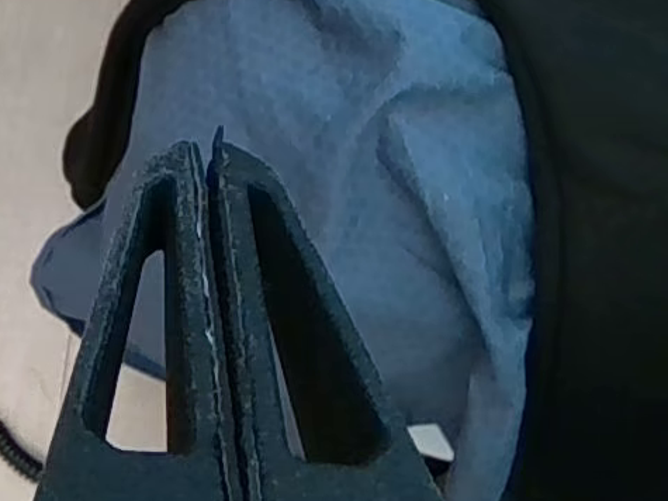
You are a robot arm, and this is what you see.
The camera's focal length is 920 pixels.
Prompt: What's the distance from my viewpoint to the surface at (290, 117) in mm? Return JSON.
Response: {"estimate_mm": 384}

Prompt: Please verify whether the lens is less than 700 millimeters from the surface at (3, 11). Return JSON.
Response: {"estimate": false}

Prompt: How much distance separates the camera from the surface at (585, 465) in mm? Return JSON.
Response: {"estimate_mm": 438}

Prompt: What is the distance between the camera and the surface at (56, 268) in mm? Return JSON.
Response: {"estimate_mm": 488}

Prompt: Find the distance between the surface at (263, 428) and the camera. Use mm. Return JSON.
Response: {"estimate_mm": 87}

